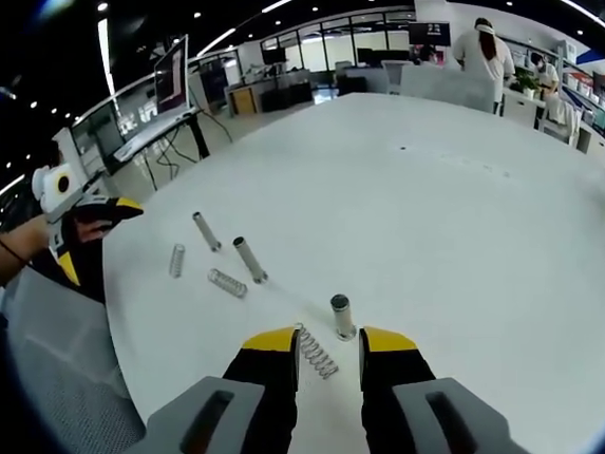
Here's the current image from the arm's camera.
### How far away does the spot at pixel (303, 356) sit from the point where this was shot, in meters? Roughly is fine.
0.16 m

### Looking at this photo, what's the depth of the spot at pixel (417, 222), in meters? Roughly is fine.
0.24 m

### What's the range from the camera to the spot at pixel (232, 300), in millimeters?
218 mm

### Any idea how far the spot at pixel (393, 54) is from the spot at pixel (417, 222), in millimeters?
4654 mm

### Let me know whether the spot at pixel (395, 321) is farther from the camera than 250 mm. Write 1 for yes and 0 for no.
0

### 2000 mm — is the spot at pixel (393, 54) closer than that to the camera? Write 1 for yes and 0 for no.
0

